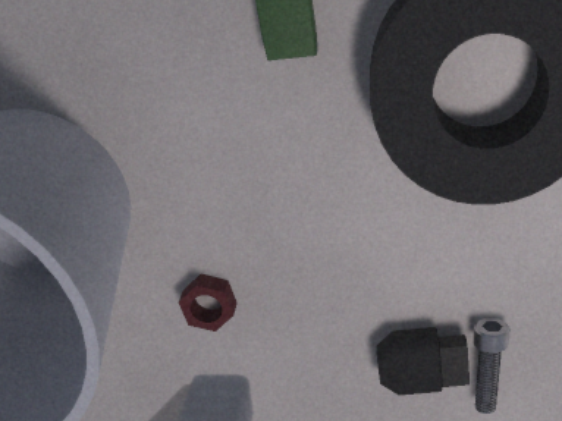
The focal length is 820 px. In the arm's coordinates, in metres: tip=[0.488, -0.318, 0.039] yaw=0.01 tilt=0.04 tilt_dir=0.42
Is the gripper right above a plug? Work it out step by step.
Plug: pixel (283, 6)
Where the gripper would land: (426, 96)
Offset right in the image ≈ -0.039 m
Offset up in the image ≈ 0.022 m
Image right, in the arm's axes = (cos(yaw), sin(yaw)) = (cos(0.01), sin(0.01)) = (1.000, 0.010)
Image up, in the arm's axes = (-sin(yaw), cos(yaw)) = (-0.010, 1.000)
Move = offset right * image right + offset up * image up = -0.039 * (1.000, 0.010) + 0.022 * (-0.010, 1.000) = (-0.039, 0.022) m
Goal = tip + move = (0.488, -0.318) + (-0.039, 0.022) = (0.449, -0.296) m
Length of the move = sqrt((-0.039)^2 + 0.022^2) = 0.045 m
Lined up (within 0.02 m)? 0.045 >= 0.02, so no
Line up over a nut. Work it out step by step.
Nut: pixel (206, 314)
Where the gripper would land: (426, 96)
Offset right in the image ≈ -0.073 m
Offset up in the image ≈ -0.079 m
Image right, in the arm's axes = (cos(yaw), sin(yaw)) = (cos(0.01), sin(0.01)) = (1.000, 0.010)
Image up, in the arm's axes = (-sin(yaw), cos(yaw)) = (-0.010, 1.000)
Move = offset right * image right + offset up * image up = -0.073 * (1.000, 0.010) + (-0.079) * (-0.010, 1.000) = (-0.072, -0.080) m
Goal = tip + move = (0.488, -0.318) + (-0.072, -0.080) = (0.416, -0.398) m
Length of the move = sqrt((-0.072)^2 + (-0.080)^2) = 0.108 m
Already lined up (within 0.02 m)? 0.108 >= 0.02, so no
